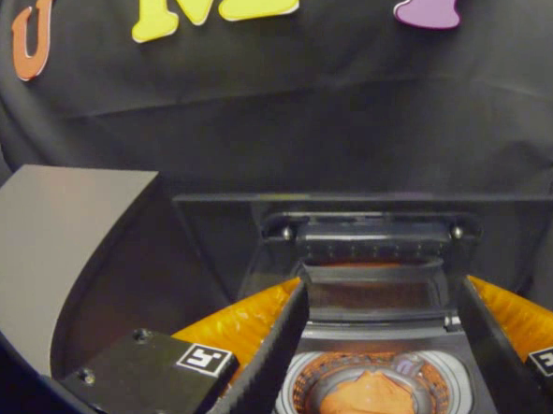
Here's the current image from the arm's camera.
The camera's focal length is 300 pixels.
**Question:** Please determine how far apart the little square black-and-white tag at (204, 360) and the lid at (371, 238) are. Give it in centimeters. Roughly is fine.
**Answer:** 17

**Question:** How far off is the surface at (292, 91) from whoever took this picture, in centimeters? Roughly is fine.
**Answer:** 56

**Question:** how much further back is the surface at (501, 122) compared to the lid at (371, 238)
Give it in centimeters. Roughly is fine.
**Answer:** 25

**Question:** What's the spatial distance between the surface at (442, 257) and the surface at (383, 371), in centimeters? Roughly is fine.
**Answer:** 28

